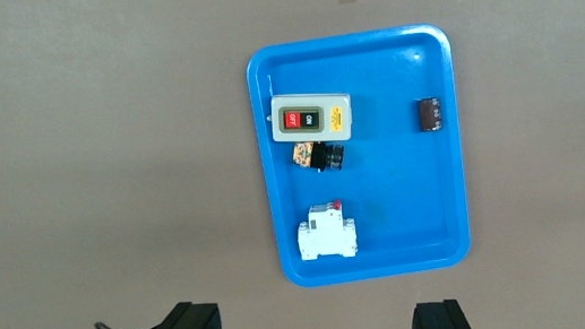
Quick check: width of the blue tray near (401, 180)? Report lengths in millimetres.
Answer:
About 262 millimetres, judging by the image.
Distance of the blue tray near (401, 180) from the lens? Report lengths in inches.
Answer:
Close to 24.2 inches.
